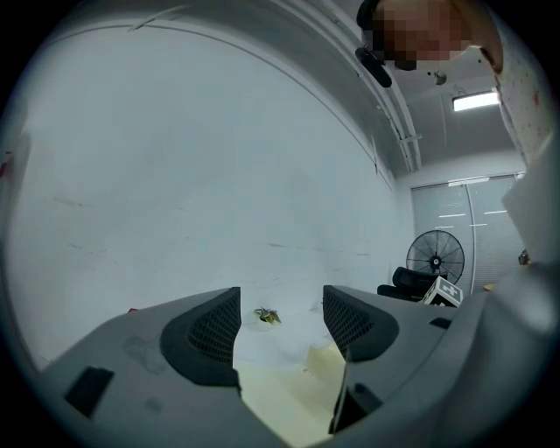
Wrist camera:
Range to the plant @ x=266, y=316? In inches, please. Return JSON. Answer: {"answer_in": 14.7}
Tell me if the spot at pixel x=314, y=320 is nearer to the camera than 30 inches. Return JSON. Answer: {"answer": true}
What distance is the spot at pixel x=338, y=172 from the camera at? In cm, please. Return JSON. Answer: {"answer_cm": 79.1}
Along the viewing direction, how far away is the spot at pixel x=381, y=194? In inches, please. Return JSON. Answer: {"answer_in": 53.3}
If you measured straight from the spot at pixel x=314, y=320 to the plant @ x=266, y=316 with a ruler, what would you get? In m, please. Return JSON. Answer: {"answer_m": 0.248}
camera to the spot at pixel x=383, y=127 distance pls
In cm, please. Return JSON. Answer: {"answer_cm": 191.0}
